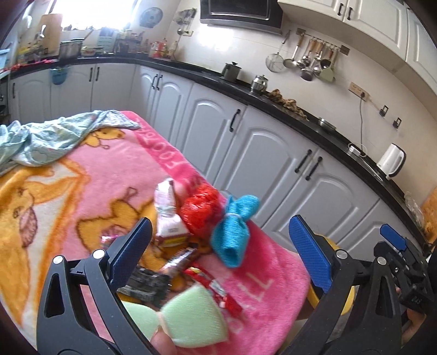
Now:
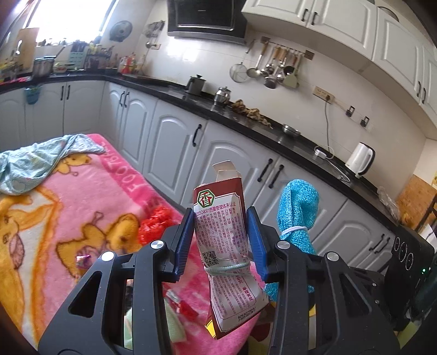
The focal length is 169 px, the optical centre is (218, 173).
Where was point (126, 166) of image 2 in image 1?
[164, 142]
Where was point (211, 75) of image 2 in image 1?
[247, 63]
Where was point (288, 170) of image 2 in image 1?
[326, 163]
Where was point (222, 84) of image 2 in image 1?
[259, 73]
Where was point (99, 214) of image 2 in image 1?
[132, 190]
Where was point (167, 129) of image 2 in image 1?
[203, 113]
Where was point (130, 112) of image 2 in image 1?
[163, 94]
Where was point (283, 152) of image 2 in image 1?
[323, 144]
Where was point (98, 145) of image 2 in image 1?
[132, 121]
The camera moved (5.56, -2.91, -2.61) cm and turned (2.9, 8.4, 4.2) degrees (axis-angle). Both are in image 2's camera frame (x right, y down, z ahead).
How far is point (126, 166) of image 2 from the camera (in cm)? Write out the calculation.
Match in image 1: (164, 142)
Lens distortion: too large to triangulate
Depth by eye ≈ 45.6 cm
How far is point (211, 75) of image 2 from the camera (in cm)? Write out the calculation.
Match in image 1: (247, 63)
Lens distortion: too large to triangulate
Depth by eye ≈ 129.5 cm
